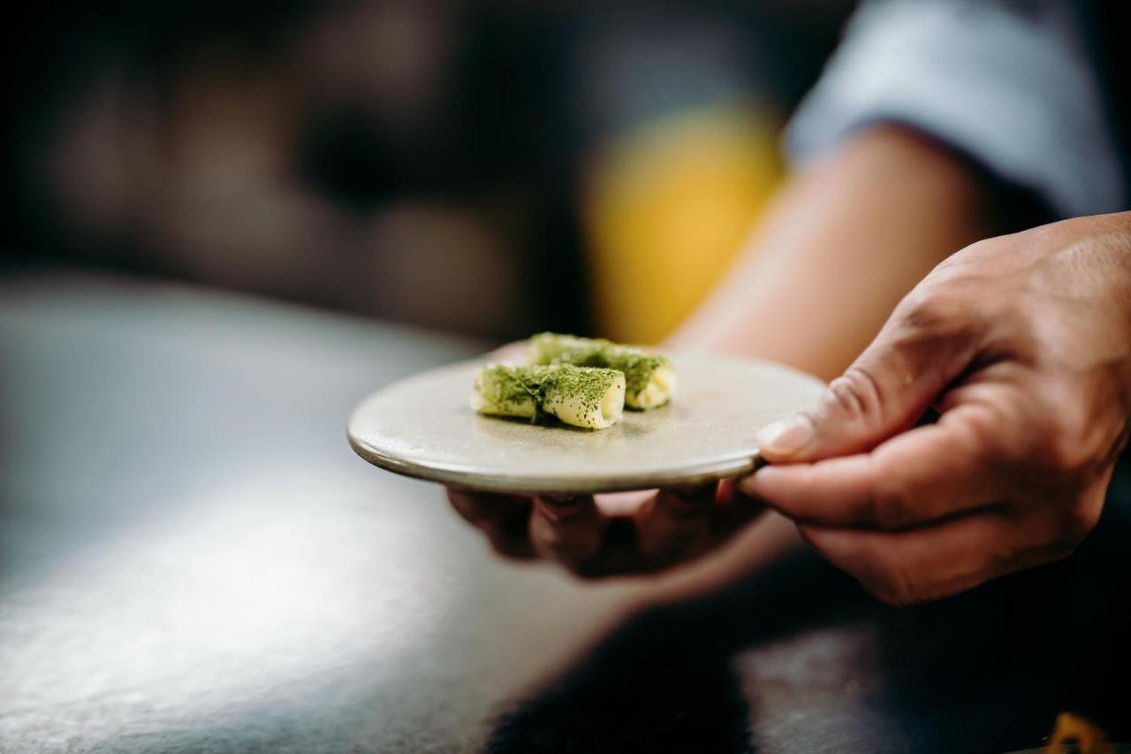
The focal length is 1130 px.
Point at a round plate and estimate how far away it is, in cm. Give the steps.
Location: (580, 455)
Edges: (352, 445), (820, 391)
Span in the image = √((820 − 352)² + (445 − 391)²) = 471 px
Actual span ≈ 15.2 cm
Depth = focal length × actual span / span in the image = 1130 × 15.2 / 471 = 36.5 cm
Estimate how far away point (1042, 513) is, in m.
0.34
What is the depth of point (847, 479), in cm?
34.0
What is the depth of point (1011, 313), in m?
0.34
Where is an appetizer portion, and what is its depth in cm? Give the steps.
Location: (551, 393)
Edges: (474, 387), (623, 399)
Span in the image = √((623 − 474)² + (399 − 387)²) = 149 px
Actual span ≈ 5.2 cm
Depth = focal length × actual span / span in the image = 1130 × 5.2 / 149 = 39.4 cm
